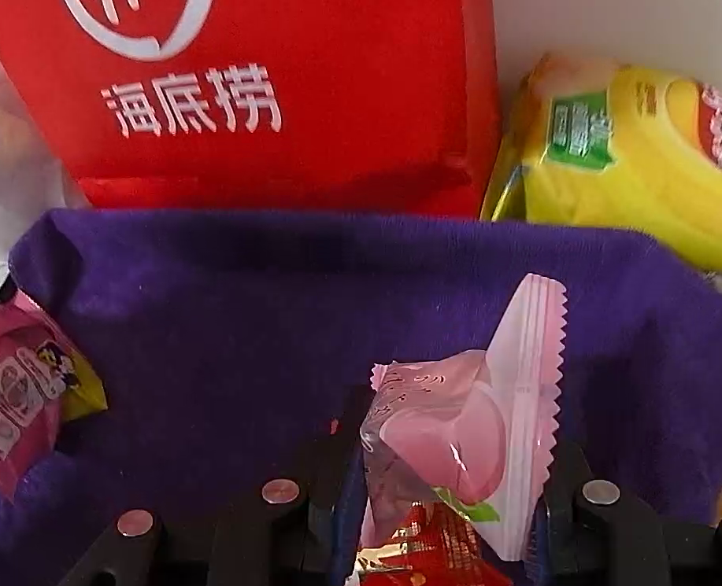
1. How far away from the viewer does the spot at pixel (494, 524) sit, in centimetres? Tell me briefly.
Roughly 8.1 centimetres.
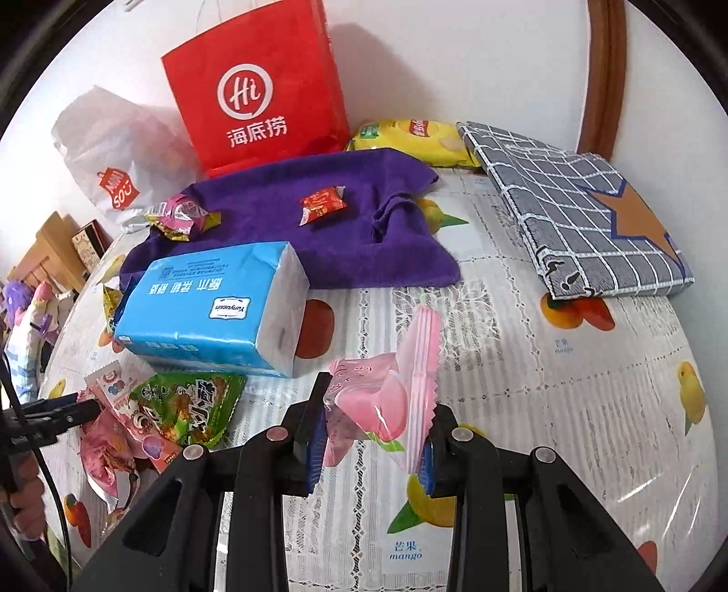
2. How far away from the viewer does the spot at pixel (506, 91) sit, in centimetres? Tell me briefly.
Roughly 32.6 centimetres.
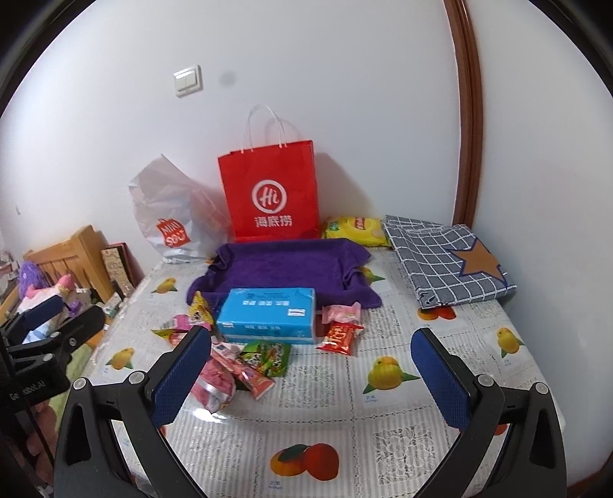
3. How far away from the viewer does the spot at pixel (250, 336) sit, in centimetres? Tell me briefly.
Roughly 36.7 centimetres.
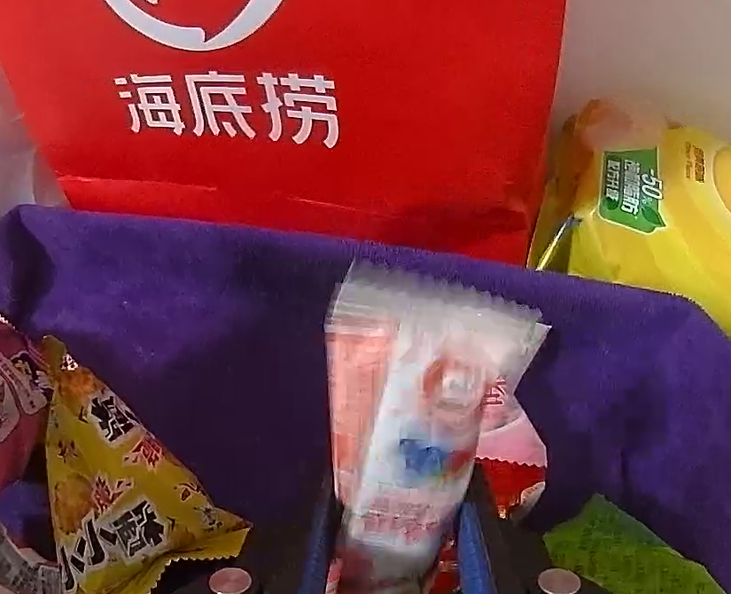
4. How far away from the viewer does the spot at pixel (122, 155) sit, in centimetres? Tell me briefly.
Roughly 21.5 centimetres.
